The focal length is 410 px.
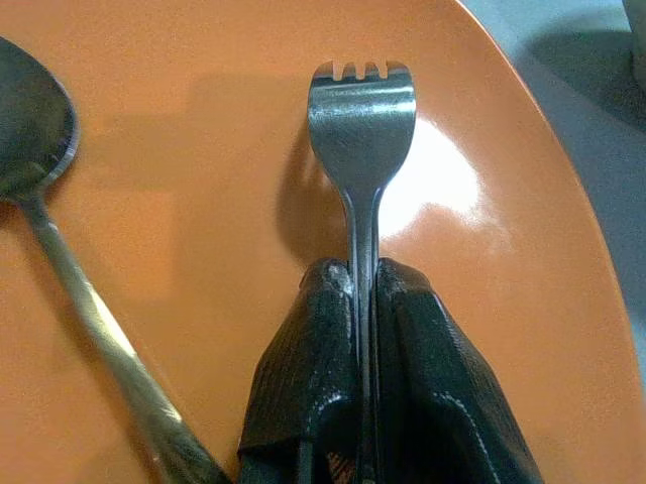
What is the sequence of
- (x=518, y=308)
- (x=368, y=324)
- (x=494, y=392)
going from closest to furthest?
(x=494, y=392)
(x=368, y=324)
(x=518, y=308)

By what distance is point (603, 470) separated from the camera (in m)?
0.092

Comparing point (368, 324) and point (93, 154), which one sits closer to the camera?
point (368, 324)

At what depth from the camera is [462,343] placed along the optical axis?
0.066 m

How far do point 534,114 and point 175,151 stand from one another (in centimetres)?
10.9

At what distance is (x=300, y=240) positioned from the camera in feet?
0.358

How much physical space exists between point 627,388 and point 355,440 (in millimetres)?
77

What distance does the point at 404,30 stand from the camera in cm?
13.2

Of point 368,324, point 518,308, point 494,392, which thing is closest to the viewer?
point 494,392

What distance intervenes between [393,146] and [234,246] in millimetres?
49

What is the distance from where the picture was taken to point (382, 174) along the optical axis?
102mm

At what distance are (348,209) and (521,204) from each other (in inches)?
2.11

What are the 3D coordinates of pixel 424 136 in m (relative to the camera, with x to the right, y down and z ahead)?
(0.029, -0.033, 0.122)

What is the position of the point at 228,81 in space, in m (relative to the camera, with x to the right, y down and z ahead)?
(-0.031, -0.050, 0.122)

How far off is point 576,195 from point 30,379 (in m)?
0.151

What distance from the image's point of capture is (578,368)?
10.3cm

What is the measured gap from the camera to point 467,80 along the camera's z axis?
128 millimetres

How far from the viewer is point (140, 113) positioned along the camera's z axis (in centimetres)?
11.4

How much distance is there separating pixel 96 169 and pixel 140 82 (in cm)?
3.0

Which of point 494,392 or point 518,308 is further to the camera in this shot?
point 518,308

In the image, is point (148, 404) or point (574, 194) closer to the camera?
point (148, 404)

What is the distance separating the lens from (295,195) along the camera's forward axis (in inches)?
4.45

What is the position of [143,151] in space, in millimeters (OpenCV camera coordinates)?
(-51, -26, 111)
